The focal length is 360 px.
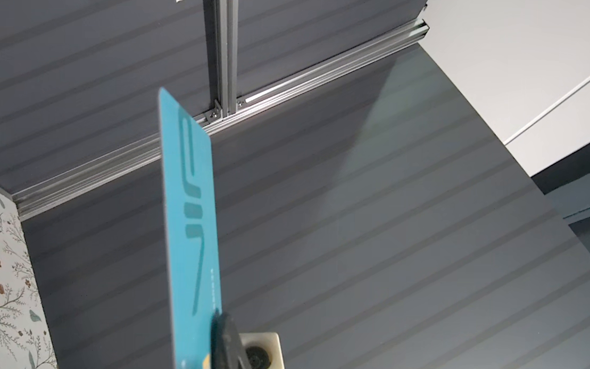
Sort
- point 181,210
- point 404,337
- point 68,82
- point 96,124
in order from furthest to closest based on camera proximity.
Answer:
point 404,337 → point 96,124 → point 68,82 → point 181,210

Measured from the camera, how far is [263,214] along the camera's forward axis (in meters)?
0.70

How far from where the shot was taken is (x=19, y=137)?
1.666 feet

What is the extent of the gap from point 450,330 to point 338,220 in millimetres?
257

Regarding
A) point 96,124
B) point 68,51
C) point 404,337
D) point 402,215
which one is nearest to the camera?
point 68,51

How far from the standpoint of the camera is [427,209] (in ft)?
2.50

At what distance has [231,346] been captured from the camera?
110 millimetres

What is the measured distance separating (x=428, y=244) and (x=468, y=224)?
9.0 cm

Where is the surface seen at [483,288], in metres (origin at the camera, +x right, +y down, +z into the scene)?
(0.326, 0.179, 0.722)

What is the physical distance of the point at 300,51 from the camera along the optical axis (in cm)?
74.5

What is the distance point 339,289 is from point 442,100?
456 millimetres

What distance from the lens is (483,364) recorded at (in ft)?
2.21

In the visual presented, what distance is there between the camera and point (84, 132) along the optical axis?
583mm

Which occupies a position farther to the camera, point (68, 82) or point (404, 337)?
point (404, 337)

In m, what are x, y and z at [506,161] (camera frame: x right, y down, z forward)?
(0.408, -0.039, 0.833)

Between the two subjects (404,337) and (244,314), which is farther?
(404,337)

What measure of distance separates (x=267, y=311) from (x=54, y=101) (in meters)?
0.48

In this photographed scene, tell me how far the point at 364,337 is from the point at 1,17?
0.69 metres

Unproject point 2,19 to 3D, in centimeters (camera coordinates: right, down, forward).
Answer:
(-34.2, -18.3, 37.0)

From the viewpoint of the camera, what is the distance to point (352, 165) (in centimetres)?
77.1

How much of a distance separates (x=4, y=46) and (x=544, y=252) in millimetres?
934

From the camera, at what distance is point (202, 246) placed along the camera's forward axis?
4.21 inches
